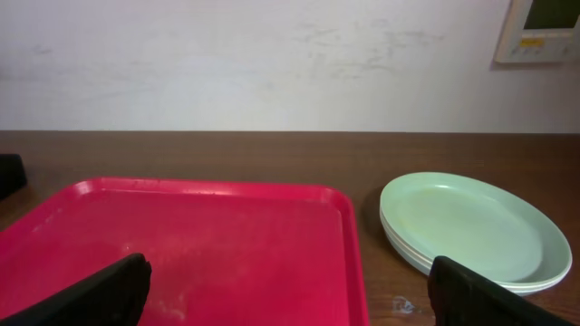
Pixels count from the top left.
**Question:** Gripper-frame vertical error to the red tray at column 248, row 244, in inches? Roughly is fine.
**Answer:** down 6

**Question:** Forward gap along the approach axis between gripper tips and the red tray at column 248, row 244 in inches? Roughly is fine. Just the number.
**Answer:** 8

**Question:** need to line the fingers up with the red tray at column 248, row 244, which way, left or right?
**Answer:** left

